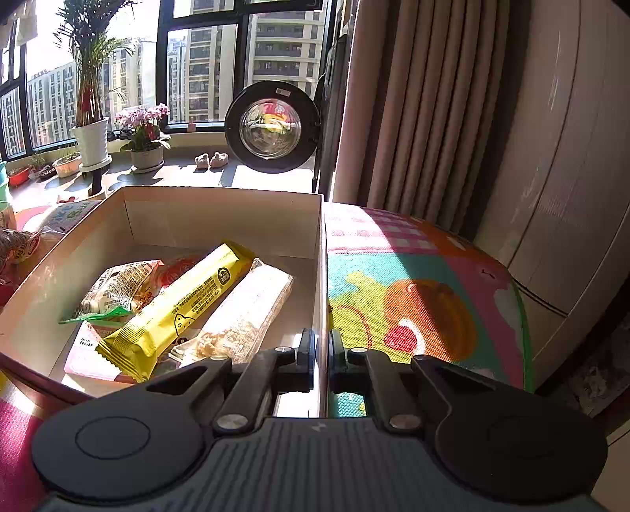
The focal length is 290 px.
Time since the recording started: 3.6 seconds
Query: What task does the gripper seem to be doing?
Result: Handling a box of packaged snacks
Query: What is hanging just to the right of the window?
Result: A brownish curtain
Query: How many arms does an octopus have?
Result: Eight
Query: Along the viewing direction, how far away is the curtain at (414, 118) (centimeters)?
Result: About 45.6 cm.
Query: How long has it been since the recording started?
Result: It has been 3.6 seconds since the recording started.
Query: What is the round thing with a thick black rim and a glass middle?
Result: An open washing machine door
